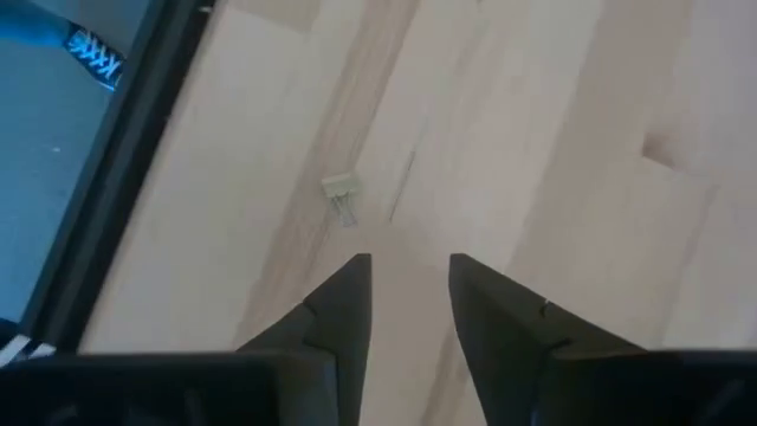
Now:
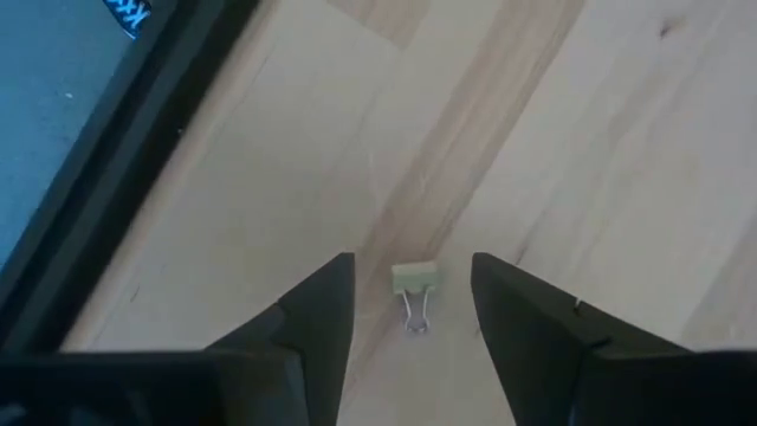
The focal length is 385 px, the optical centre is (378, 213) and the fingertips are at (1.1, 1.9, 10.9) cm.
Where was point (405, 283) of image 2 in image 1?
[334, 191]
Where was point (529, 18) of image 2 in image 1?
[387, 7]
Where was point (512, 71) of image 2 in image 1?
[381, 43]
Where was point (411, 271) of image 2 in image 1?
[336, 182]
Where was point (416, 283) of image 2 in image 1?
[341, 189]
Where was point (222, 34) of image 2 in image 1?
[184, 55]
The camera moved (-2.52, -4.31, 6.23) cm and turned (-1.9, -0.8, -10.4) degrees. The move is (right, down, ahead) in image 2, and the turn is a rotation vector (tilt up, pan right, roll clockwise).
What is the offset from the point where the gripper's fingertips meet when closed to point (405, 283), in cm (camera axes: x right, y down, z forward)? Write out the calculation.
Match in image 1: (334, 191)
Lens distortion: small
Without the rotation = (334, 191) rotated by (1.9, 0.8, 10.4) degrees = (345, 171)
Parallax in y = 171 − 283 = -112 px
Pixels from centre = 171 − 213 = -42 px
Depth = (focal length × move down − pixels from centre × move ahead) / parallax = (385 × (-4.31) − (-42) × 6.23) / (-112) = (-1659.35 − (-261.66)) / (-112) = -1397.69 / (-112) = 12.5 cm
Right of the camera = (x − centre x) × depth / focal length = (405 − 378) × 12.5 / 385 = 0.9 cm
Down from the camera = (y − centre y) × depth / focal length = (283 − 213) × 12.5 / 385 = 2.3 cm
Offset = (right, down, depth) − fingertips = (0.9, 2.3, 12.5) − (1.1, 1.9, 10.9) = (-0.2, 0.4, 1.6) cm
Between the fingers? maybe
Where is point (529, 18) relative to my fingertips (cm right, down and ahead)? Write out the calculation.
Match in image 1: (387, 7)
Lens distortion: small
Without the rotation = (387, 7) rotated by (1.9, 0.8, 10.4) degrees = (432, -4)
Parallax in x = 432 − 529 = -97 px
Pixels from centre = 432 − 378 = 54 px
Depth = (focal length × move right − pixels from centre × move ahead) / parallax = (385 × (-2.52) − 54 × 6.23) / (-97) = (-970.2 − 336.42) / (-97) = -1306.62 / (-97) = 13.5 cm
Right of the camera = (x − centre x) × depth / focal length = (529 − 378) × 13.5 / 385 = 5.3 cm
Down from the camera = (y − centre y) × depth / focal length = (18 − 213) × 13.5 / 385 = -6.8 cm
Offset = (right, down, depth) − fingertips = (5.3, -6.8, 13.5) − (1.1, 1.9, 10.9) = (4.2, -8.7, 2.6) cm
Between the fingers? no
